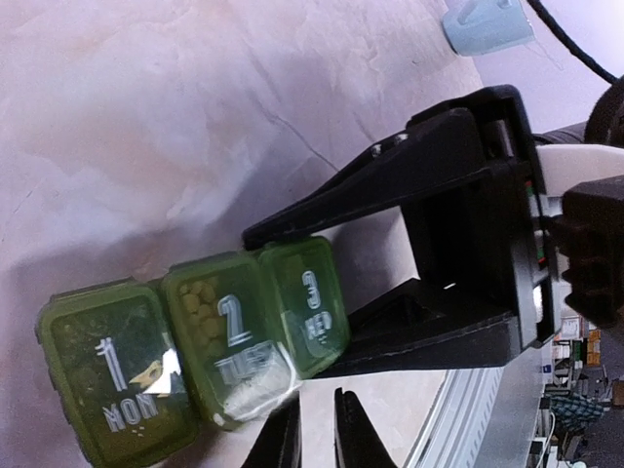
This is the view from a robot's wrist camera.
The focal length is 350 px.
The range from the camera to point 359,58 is 7.6 in.
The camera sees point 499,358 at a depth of 4.0 in.
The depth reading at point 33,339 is 2.5 in.
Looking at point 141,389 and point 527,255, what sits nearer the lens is point 141,389.
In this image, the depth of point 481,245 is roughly 4.4 in.
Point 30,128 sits 2.7 in from the camera.
